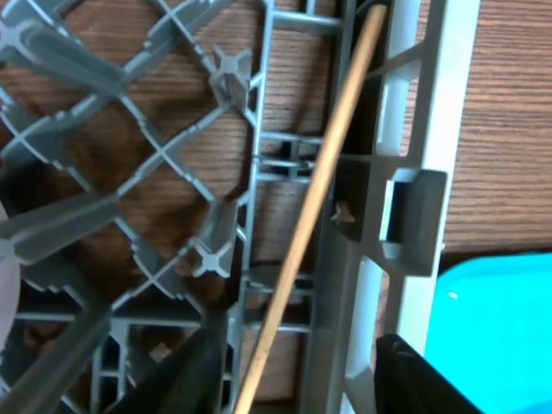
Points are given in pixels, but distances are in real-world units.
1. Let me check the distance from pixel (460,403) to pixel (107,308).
Somewhere around 6.6 inches.
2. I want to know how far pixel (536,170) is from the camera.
It's roughly 8.6 inches from the lens.
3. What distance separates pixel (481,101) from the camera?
Maybe 8.3 inches.
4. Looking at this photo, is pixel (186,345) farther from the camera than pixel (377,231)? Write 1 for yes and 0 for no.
0
